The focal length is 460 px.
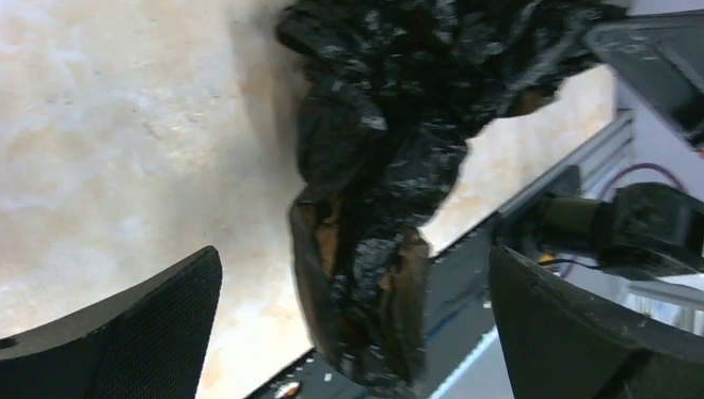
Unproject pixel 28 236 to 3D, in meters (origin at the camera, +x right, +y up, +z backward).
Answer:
(-0.139, -0.016, -0.196)

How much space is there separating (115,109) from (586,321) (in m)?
0.210

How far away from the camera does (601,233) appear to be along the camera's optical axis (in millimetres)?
446

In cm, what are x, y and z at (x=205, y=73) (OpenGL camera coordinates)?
(-7.7, 6.6, -24.0)

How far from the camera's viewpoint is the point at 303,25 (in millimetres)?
243

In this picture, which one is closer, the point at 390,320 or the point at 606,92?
the point at 390,320

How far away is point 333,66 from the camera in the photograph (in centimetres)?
23.7

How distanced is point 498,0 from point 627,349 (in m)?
0.223

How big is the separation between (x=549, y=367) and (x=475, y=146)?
335mm

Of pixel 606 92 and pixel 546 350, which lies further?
pixel 606 92

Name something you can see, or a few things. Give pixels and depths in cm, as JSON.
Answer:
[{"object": "bag", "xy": [376, 155], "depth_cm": 22.9}]

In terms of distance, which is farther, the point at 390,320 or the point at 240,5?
the point at 240,5

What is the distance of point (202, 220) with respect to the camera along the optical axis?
25.0 cm

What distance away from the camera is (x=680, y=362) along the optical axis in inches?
2.41

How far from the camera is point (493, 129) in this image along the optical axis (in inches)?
17.18

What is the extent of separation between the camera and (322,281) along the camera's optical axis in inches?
7.58

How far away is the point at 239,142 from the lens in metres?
0.259

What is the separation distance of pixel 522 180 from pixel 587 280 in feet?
0.831
